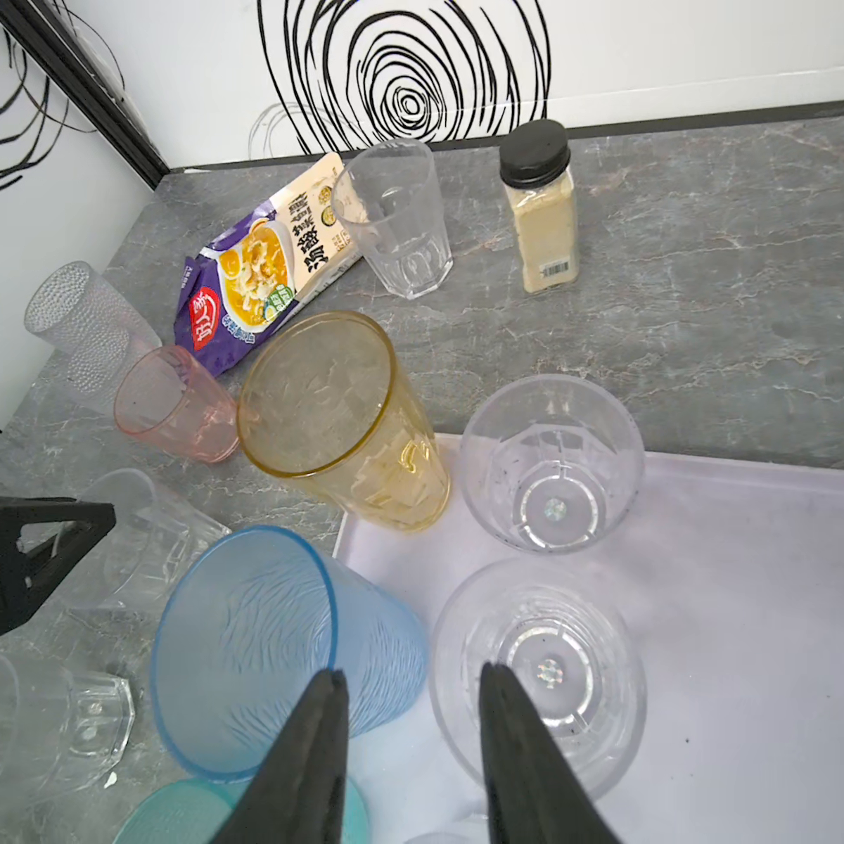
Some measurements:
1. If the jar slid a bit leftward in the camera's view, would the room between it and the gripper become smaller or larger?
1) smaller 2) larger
1)
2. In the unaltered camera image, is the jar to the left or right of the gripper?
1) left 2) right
2)
